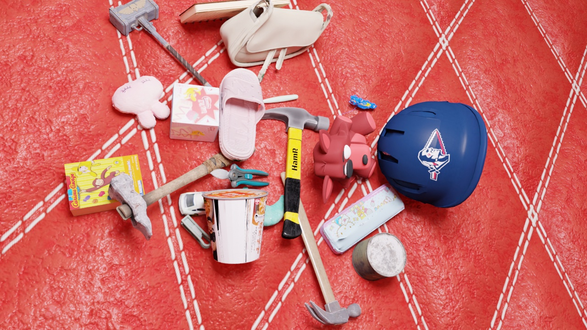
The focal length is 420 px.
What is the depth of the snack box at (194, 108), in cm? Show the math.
Edges: (194, 85), (194, 140)
Physical size across the view ≈ 11.7 cm
Size in the image = 140 - 85 = 55 px
Depth = focal length × physical size / size in the image = 420 × 11.7 / 55 = 89.3 cm
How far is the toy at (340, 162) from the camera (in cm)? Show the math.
Edges: (367, 111), (324, 202)
Physical size across the view ≈ 21.6 cm
Size in the image = √((367 - 324)² + (202 - 111)²) = 101 px
Depth = focal length × physical size / size in the image = 420 × 21.6 / 101 = 89.8 cm
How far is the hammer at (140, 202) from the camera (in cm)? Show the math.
Edges: (147, 239), (240, 160)
Physical size across the view ≈ 23.9 cm
Size in the image = √((240 - 147)² + (239 - 160)²) = 122 px
Depth = focal length × physical size / size in the image = 420 × 23.9 / 122 = 82.3 cm
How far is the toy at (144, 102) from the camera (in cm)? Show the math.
Edges: (113, 106), (162, 85)
Physical size across the view ≈ 11.1 cm
Size in the image = √((162 - 113)² + (106 - 85)²) = 53 px
Depth = focal length × physical size / size in the image = 420 × 11.1 / 53 = 88.0 cm
